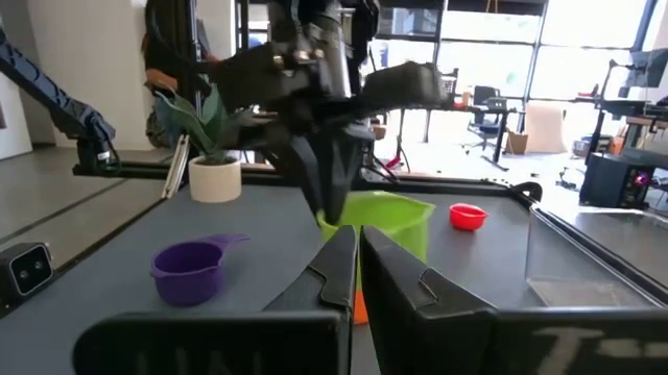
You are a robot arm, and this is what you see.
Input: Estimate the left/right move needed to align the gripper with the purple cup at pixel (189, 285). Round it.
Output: Left 16cm.
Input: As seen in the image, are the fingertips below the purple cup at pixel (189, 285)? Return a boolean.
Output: False.
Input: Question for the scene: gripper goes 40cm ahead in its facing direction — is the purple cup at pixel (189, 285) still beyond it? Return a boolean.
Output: False
